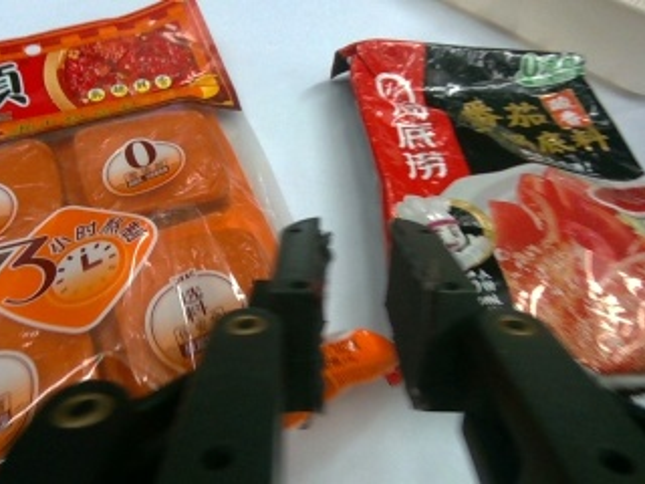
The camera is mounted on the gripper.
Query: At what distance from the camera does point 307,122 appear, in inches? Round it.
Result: 10
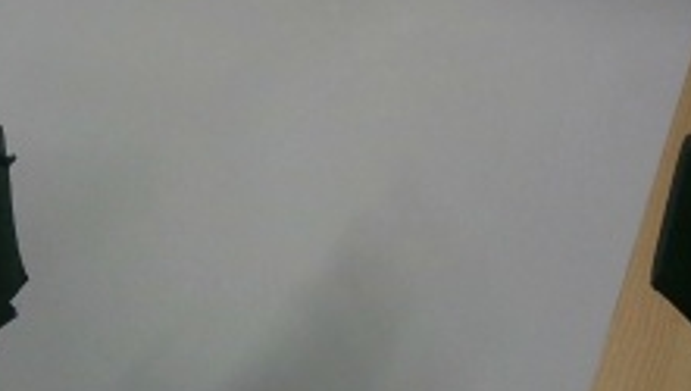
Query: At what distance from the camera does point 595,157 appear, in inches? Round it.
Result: 9
